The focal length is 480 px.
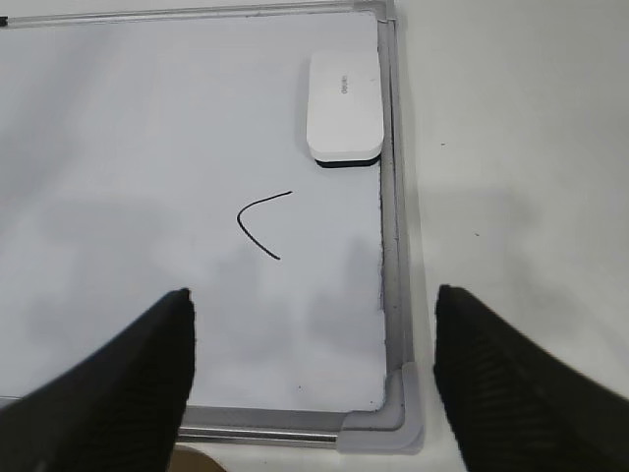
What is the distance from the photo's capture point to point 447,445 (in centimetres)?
27.7

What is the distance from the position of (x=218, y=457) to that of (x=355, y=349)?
0.10 metres

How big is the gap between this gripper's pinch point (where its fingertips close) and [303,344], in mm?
191

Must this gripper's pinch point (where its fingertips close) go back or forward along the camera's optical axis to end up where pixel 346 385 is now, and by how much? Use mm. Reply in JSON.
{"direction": "forward", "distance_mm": 165}

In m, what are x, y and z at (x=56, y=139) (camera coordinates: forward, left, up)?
(0.436, 0.233, 0.070)

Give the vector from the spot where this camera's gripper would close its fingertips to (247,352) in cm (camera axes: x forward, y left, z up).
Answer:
(18.3, 4.3, -5.9)

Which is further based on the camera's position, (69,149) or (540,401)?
(69,149)

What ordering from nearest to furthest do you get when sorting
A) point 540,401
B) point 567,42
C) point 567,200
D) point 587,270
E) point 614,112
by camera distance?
point 540,401 → point 587,270 → point 567,200 → point 614,112 → point 567,42

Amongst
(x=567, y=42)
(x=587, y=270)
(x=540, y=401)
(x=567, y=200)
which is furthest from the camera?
(x=567, y=42)

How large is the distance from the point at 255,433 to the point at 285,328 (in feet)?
0.21

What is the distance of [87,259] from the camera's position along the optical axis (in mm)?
356

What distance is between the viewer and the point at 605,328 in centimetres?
30.6

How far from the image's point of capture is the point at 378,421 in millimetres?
270

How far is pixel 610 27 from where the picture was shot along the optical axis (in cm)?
48.2

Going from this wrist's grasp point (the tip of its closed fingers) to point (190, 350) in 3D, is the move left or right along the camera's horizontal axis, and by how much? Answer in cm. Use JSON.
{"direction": "left", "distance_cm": 2.9}

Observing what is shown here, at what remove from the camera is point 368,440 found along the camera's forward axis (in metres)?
0.26

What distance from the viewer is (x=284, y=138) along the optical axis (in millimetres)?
415

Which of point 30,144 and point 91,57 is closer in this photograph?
point 30,144

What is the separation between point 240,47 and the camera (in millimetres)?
499

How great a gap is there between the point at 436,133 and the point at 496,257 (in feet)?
0.41

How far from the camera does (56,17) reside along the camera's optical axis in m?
0.56

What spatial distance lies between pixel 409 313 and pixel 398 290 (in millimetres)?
17

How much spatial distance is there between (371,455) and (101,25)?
1.697 ft

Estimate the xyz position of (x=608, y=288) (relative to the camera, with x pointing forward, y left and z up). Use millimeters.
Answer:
(322, -193, -47)

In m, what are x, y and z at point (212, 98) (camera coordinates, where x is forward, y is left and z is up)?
(0.453, 0.097, 0.111)

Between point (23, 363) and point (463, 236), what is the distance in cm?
30.9
